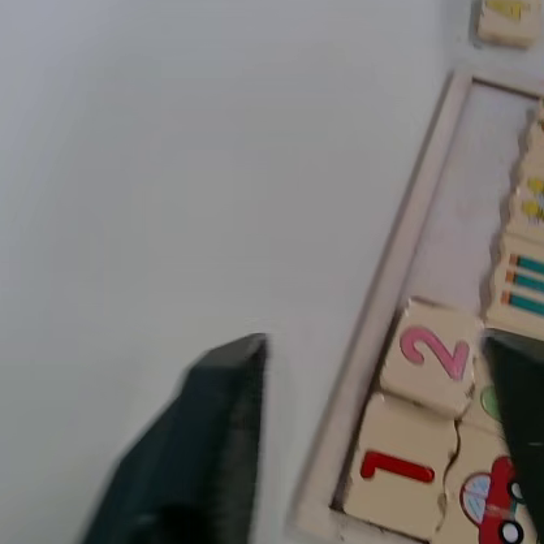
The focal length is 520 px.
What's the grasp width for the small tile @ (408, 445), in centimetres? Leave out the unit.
2.5
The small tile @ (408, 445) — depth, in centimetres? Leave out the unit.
14.8
